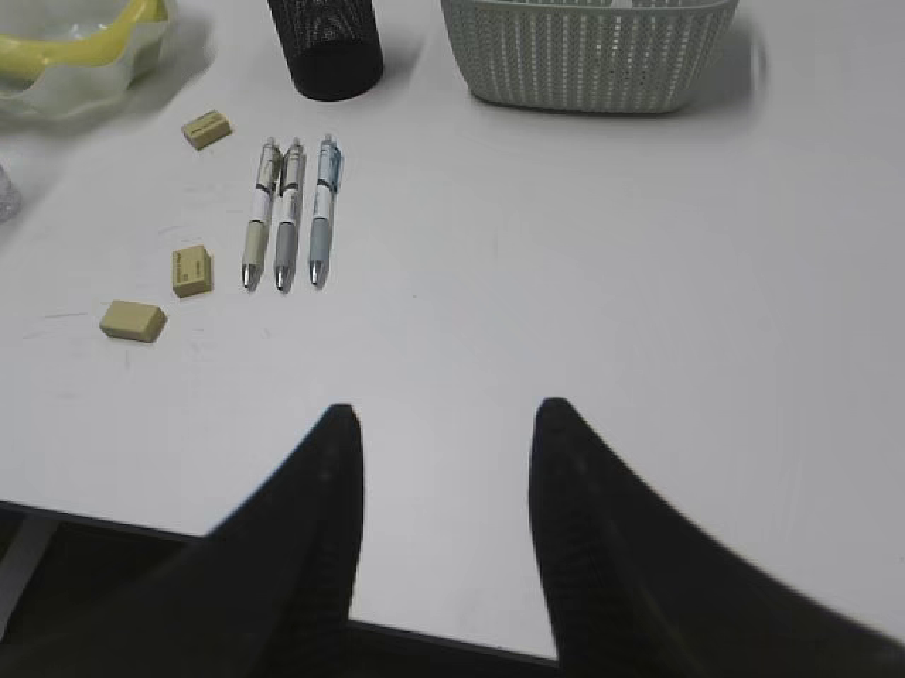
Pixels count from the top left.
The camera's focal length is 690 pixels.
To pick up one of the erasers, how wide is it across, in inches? 0.9 in
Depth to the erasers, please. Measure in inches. 17.3 in
